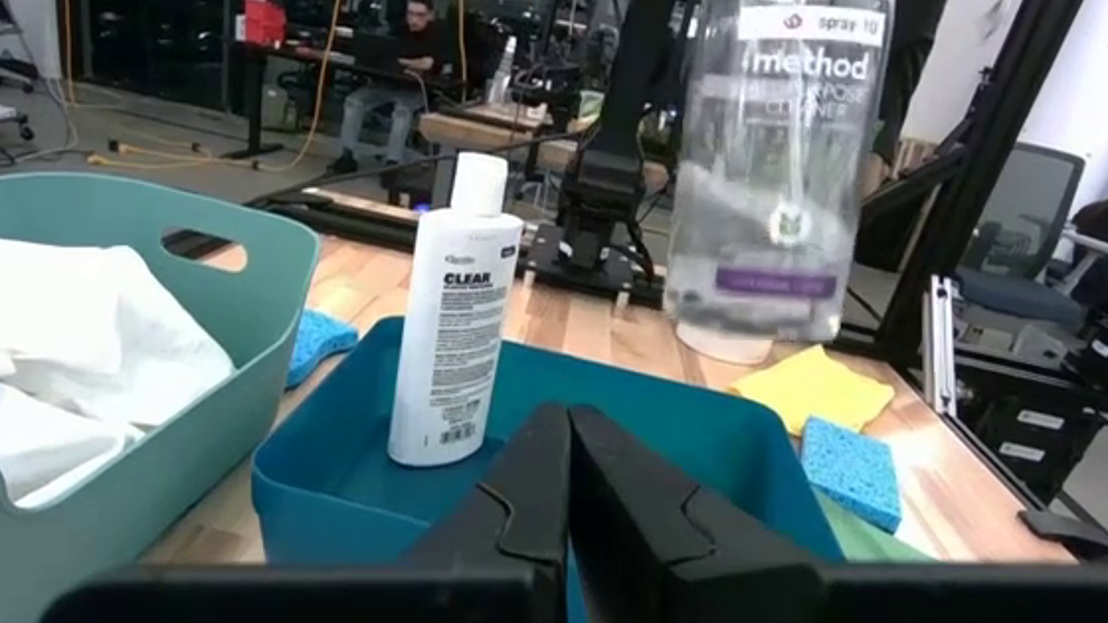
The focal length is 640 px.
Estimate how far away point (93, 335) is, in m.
0.285
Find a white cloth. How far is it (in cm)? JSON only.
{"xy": [44, 353], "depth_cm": 27.1}
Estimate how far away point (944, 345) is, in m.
0.666
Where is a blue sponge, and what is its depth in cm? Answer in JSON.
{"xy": [849, 465], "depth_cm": 45.2}
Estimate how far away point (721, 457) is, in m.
0.411
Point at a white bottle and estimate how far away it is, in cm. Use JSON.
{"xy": [465, 236], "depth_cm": 33.1}
